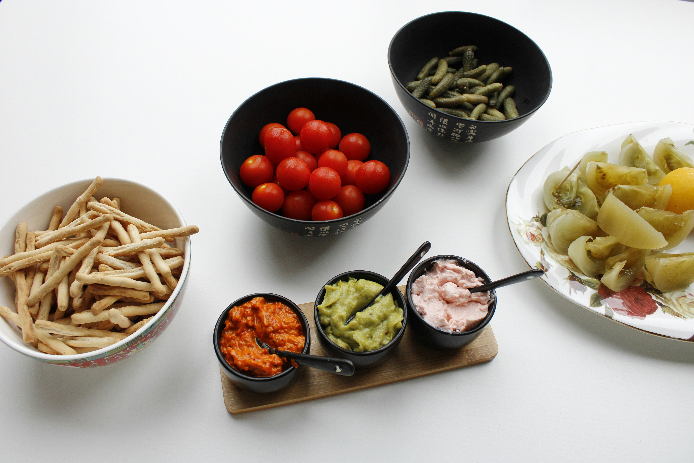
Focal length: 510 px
Q1. Would the black bowl at (326, 110) make it through a 22 centimeters-wide passage?
A1. Yes.

Q2. Before I do anything, I need to know how wide the bowl of cherry tomatoes at (315, 155) is.
A2. 16 centimeters.

Q3. What would you say the width of the small black ramekin at (252, 380) is?
A3. 7 centimeters.

Q4. I'm wondering how far the black bowl at (326, 110) is from the spoon in green dip at (397, 277).
A4. 20 centimeters.

Q5. Depth-wise, the small black ramekin at (252, 380) or the bowl of cherry tomatoes at (315, 155): which comes first?
A5. The small black ramekin.

Q6. How long would a straight line from the black spoon at (313, 360) to the breadstick at (76, 330) be?
A6. 16 centimeters.

Q7. I'd like to know the distance between the small black ramekin at (252, 380) and the bowl of cherry tomatoes at (315, 155).
A7. 20 centimeters.

